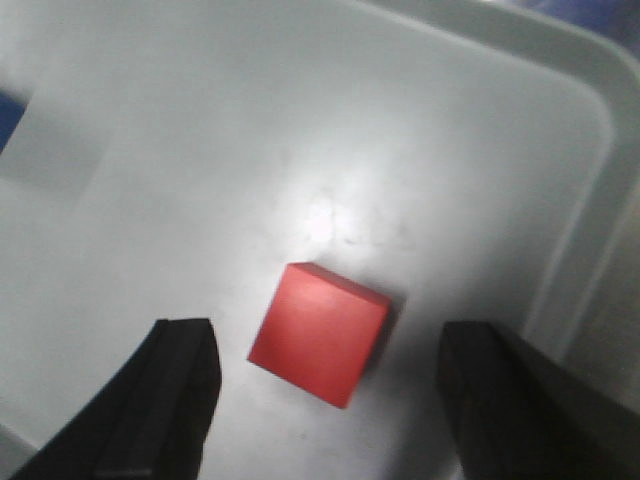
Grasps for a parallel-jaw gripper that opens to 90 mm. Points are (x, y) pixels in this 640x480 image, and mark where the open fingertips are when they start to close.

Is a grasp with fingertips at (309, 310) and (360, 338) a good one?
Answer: No

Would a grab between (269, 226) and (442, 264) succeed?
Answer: No

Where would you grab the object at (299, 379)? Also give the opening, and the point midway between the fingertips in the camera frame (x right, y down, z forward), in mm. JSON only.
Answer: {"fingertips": [[267, 291], [407, 360]], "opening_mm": 61, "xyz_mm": [5, 40, 192]}

